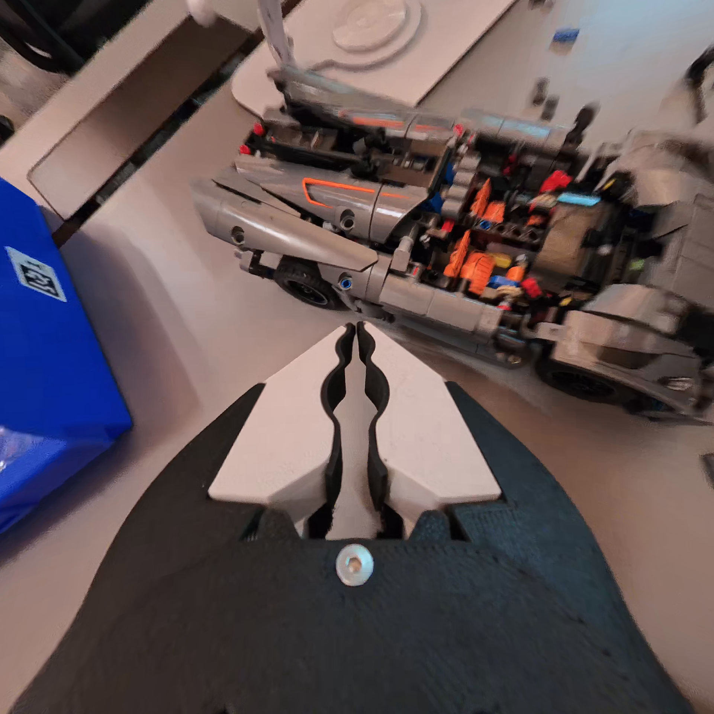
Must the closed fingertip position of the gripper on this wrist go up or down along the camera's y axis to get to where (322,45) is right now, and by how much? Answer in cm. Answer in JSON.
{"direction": "up", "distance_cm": 25.2}

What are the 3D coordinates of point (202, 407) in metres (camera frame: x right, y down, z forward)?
(-0.108, 0.035, 0.209)

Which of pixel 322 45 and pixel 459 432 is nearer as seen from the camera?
pixel 459 432

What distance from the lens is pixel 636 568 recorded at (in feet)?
0.477

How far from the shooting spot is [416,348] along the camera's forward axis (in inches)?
7.48

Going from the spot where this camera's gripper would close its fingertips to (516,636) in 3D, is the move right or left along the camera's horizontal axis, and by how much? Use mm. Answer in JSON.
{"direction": "right", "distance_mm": 22}

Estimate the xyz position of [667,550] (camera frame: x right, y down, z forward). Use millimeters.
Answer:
(150, 94, 145)

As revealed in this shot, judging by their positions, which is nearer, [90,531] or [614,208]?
[614,208]

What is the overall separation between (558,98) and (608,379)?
20.8cm

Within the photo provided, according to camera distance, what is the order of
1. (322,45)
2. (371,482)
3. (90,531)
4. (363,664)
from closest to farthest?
(363,664) < (371,482) < (90,531) < (322,45)

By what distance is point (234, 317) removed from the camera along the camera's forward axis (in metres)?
0.221

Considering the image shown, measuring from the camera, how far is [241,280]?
22.8 cm

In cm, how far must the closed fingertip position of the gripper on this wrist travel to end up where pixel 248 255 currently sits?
8.7

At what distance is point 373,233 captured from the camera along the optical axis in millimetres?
144

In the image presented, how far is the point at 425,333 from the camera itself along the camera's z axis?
6.80 inches

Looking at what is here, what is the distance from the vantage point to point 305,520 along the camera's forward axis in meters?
0.179

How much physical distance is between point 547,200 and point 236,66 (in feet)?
1.055

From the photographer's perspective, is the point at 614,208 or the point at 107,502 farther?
the point at 107,502

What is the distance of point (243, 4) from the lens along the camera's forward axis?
30.1cm

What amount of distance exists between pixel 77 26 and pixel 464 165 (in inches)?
46.74

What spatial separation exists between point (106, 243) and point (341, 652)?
1.119 ft

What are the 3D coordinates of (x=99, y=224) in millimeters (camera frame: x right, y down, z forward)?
(-232, -120, 270)

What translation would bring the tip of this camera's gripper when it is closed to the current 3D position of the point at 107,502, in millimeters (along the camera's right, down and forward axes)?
(-171, 115, 54)

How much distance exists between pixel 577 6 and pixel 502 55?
0.064 meters

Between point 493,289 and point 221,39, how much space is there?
1.215 feet

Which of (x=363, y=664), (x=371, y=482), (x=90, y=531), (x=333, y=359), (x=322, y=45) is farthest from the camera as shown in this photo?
(x=322, y=45)

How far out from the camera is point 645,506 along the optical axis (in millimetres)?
150
